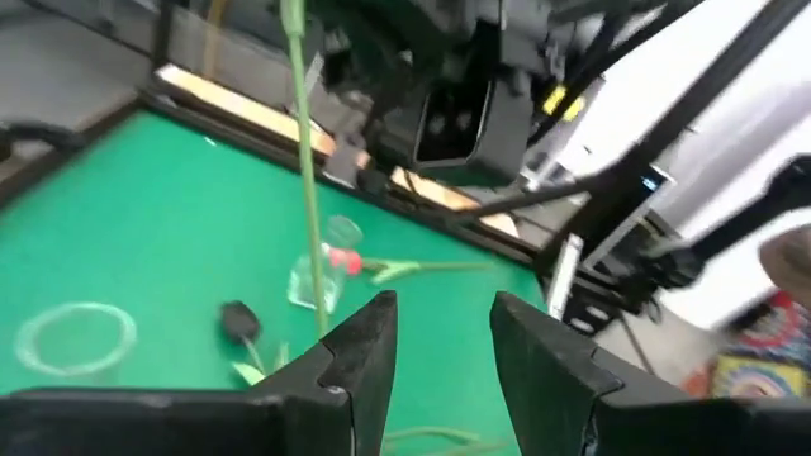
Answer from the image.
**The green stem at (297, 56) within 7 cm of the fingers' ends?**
no

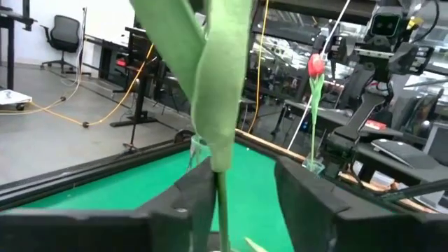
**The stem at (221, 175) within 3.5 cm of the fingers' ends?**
yes

